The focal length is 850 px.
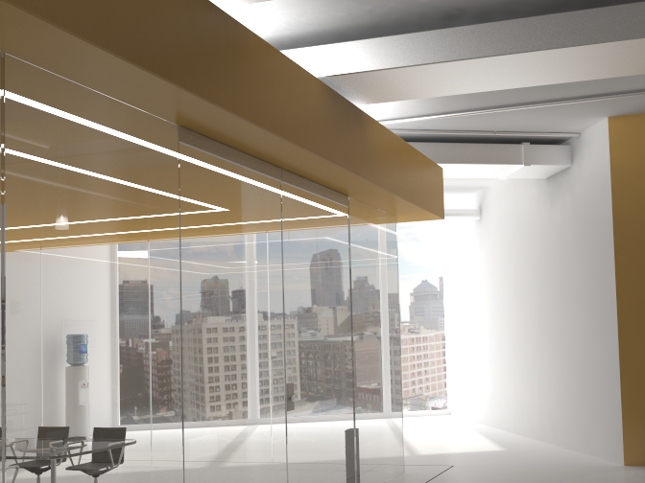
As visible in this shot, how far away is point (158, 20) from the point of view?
5.24 metres

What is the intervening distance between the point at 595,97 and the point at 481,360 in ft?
24.3

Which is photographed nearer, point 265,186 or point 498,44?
point 498,44

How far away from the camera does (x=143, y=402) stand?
5639 millimetres

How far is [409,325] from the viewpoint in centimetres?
1848

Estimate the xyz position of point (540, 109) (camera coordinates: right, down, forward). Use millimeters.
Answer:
(2723, -1647, 10546)

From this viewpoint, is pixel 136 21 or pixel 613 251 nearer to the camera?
pixel 136 21

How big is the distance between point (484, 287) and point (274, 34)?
9244 mm

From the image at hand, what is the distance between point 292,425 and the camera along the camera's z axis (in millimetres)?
7720

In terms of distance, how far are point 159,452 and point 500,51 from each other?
418 centimetres

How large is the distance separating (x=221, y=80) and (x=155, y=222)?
41.9 inches

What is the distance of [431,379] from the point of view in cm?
1840

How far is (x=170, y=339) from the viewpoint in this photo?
5986mm

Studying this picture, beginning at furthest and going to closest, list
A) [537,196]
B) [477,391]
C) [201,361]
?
[477,391] > [537,196] > [201,361]

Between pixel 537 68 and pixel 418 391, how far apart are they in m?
11.9

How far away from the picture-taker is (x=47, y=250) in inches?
194

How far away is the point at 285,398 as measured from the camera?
7.63 meters

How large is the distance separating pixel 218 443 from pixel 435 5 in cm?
402

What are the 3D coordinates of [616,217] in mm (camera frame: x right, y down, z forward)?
(3791, -321, 10761)

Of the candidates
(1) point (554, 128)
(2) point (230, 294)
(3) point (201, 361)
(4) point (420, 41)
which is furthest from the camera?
(1) point (554, 128)

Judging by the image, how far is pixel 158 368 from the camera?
5.83 metres

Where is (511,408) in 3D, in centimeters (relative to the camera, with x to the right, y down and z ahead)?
(328, 292, 1452)

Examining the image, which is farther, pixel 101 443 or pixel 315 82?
pixel 315 82
